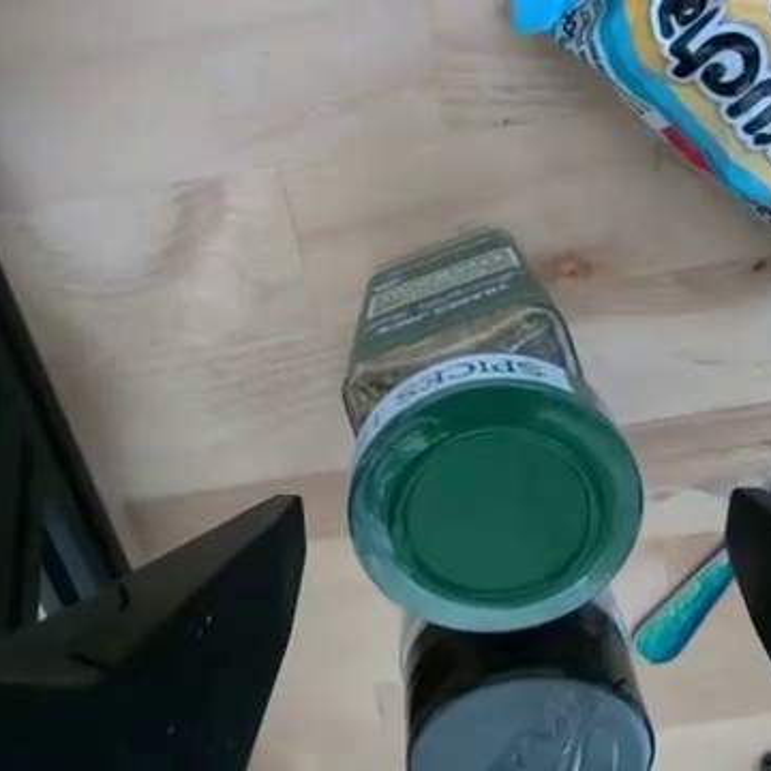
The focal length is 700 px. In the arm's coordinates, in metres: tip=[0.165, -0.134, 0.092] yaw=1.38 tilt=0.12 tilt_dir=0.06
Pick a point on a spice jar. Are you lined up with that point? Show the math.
Spice jar: at (495, 480)
Spot straight below the gripper: (510, 513)
Gap right in the image ≈ -0.003 m
Gap up in the image ≈ 0.009 m
Image right, in the arm's axes = (cos(yaw), sin(yaw)) = (cos(1.38), sin(1.38)) = (0.190, 0.982)
Image up, in the arm's axes = (-sin(yaw), cos(yaw)) = (-0.982, 0.190)
Move = gap right × image right + gap up × image up = -0.003 × (0.190, 0.982) + 0.009 × (-0.982, 0.190) = (-0.009, -0.001) m
Goal = tip + move = (0.165, -0.134) + (-0.009, -0.001) = (0.156, -0.135) m
Distance to move = √((-0.009)² + (-0.001)²) = 0.009 m
Lined up (within 0.02 m)? 0.009 < 0.02, so yes
